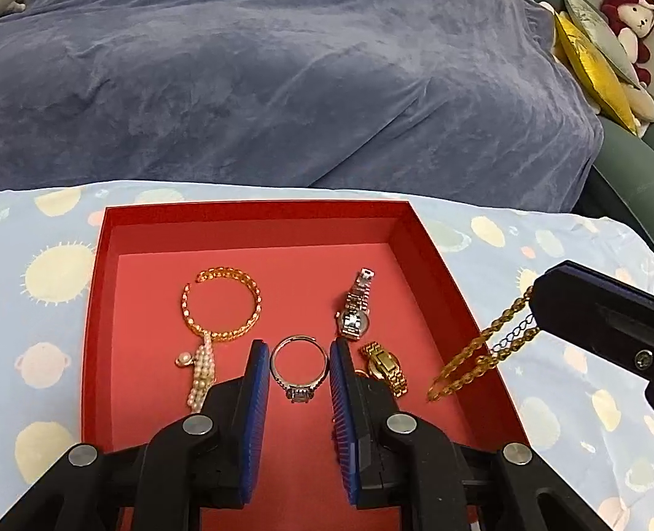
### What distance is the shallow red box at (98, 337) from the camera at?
approx. 19.1 centimetres

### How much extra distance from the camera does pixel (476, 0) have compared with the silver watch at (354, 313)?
approx. 72.8 centimetres

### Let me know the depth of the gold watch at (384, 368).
approx. 24.6 centimetres

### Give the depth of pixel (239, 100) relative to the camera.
approx. 66.6 centimetres

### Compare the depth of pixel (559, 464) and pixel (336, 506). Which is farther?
pixel (559, 464)

